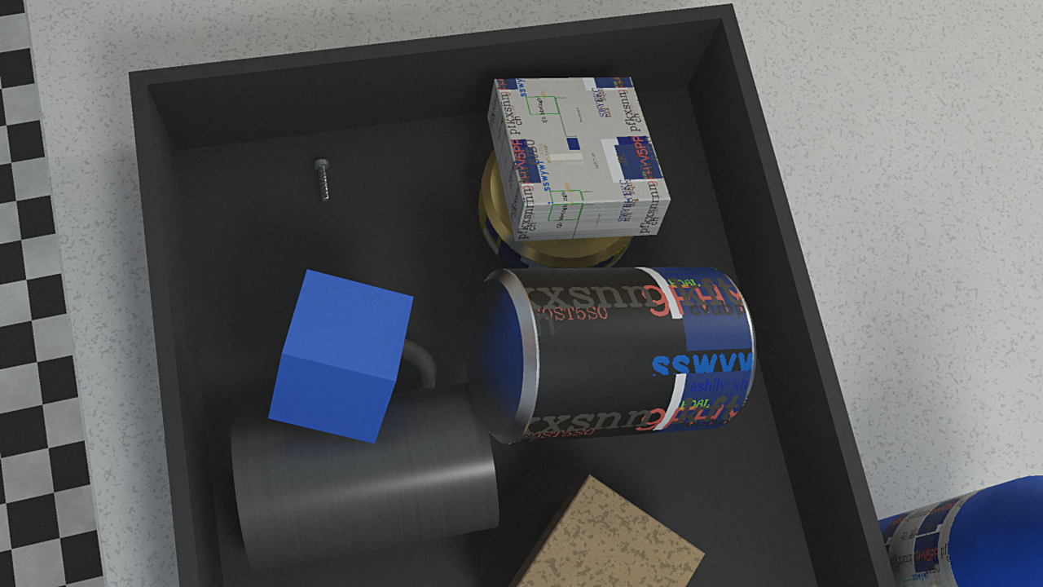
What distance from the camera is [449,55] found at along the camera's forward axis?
55.5 cm

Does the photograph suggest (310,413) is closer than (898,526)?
Yes

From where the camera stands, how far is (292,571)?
53.5 centimetres

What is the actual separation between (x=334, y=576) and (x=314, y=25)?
302 millimetres

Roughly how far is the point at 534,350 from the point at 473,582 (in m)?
0.156

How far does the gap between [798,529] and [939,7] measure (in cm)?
33.2

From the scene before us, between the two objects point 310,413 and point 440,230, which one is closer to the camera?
point 310,413

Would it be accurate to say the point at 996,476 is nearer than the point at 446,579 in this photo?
No

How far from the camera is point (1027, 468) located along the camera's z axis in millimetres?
593

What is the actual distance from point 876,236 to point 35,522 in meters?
1.035

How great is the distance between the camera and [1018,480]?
0.443 metres

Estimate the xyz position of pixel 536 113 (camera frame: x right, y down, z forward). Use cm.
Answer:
(0.7, -8.7, 54.5)

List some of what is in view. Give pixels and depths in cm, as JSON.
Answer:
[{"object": "mug", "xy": [364, 481], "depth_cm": 48.5}, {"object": "box", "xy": [575, 158], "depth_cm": 53.2}]

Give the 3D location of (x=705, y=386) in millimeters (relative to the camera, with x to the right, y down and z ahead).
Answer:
(78, 39, 476)

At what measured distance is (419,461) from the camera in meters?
0.489

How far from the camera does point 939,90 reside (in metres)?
0.661

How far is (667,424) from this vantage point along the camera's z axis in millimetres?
485

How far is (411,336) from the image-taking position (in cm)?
57.7
